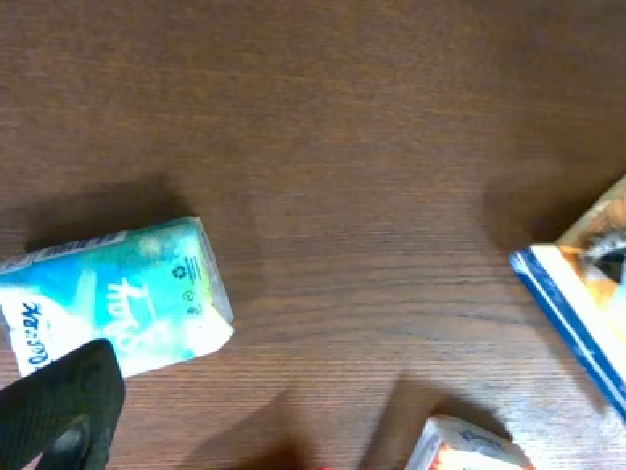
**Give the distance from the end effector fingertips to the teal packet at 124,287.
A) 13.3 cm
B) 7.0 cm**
A

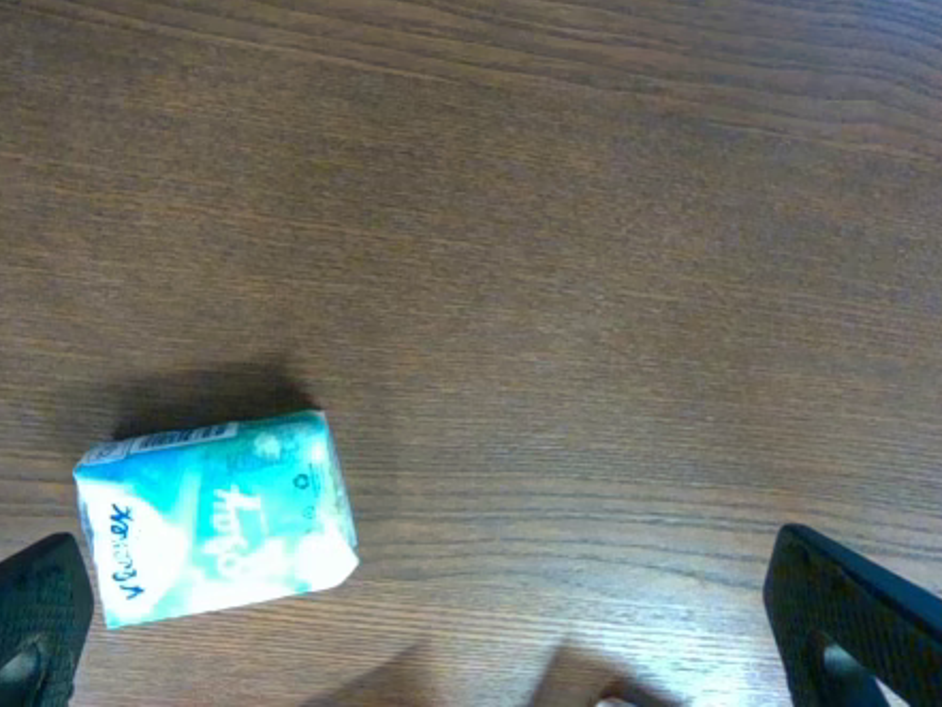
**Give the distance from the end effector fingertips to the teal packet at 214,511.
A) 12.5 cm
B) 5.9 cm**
A

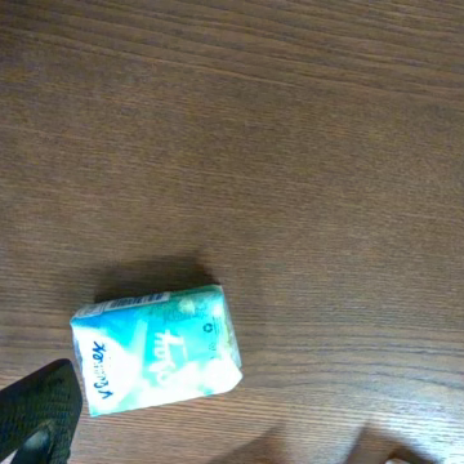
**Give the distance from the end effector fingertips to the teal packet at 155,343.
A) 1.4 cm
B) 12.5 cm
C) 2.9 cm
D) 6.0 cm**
B

